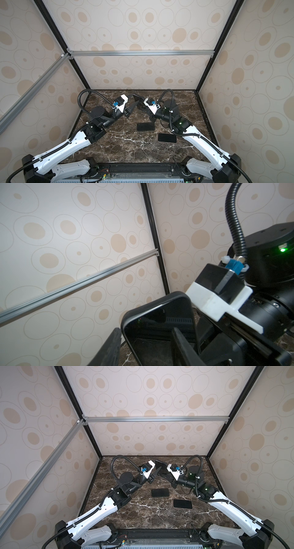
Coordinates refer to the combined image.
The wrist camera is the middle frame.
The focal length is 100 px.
Query: Which way should the end effector shift to line up with the phone near (158,325), left or right?
Options: right | left
Result: right
